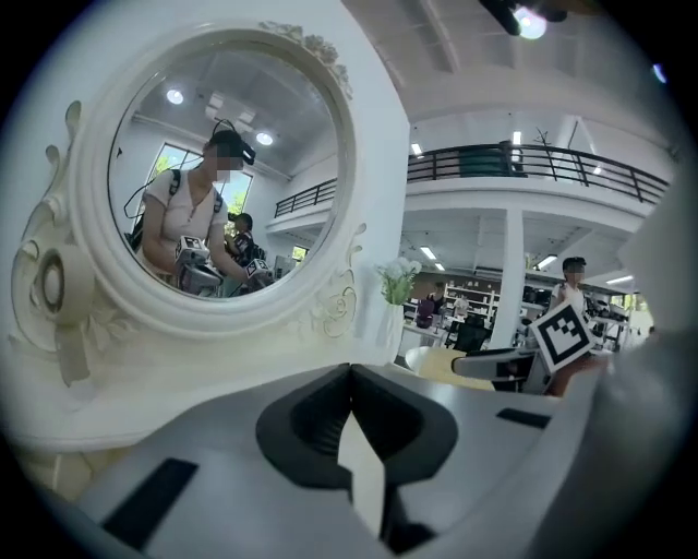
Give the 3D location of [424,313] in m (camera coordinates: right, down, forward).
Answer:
(1.314, 0.558, 2.650)

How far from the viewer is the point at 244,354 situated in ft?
0.778

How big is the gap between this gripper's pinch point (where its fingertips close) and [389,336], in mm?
372

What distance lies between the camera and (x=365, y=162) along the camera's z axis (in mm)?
399

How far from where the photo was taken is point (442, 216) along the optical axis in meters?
2.547

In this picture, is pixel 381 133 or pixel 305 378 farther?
pixel 381 133

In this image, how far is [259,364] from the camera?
252 millimetres

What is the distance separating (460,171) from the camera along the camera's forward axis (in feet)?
7.174

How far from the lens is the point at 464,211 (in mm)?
2126

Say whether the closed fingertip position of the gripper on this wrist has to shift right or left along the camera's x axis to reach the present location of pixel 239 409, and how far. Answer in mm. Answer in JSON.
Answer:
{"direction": "left", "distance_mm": 53}

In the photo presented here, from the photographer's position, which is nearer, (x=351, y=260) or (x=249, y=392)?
(x=249, y=392)

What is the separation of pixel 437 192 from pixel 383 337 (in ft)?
9.027

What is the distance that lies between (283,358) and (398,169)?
830 mm

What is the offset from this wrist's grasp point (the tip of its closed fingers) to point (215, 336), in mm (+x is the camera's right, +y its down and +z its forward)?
(-200, 27, 83)

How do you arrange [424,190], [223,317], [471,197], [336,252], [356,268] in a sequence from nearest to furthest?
[223,317]
[336,252]
[356,268]
[471,197]
[424,190]

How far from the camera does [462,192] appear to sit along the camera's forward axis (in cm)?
202.0

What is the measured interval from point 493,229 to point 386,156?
3.396 meters

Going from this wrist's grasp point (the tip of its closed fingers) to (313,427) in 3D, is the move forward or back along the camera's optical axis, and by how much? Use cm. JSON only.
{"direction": "back", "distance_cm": 4.6}

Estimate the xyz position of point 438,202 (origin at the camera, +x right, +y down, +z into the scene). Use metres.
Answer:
(1.434, -1.254, 2.262)

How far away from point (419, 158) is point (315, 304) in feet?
12.205

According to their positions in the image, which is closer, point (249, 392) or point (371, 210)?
point (249, 392)

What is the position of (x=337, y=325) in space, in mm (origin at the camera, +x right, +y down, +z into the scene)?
(-27, 111, 400)

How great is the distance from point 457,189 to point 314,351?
2869mm

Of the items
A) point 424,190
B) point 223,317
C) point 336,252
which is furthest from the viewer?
point 424,190

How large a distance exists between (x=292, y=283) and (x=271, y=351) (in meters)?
0.134

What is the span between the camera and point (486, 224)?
2.384 m

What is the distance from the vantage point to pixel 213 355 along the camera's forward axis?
196 millimetres
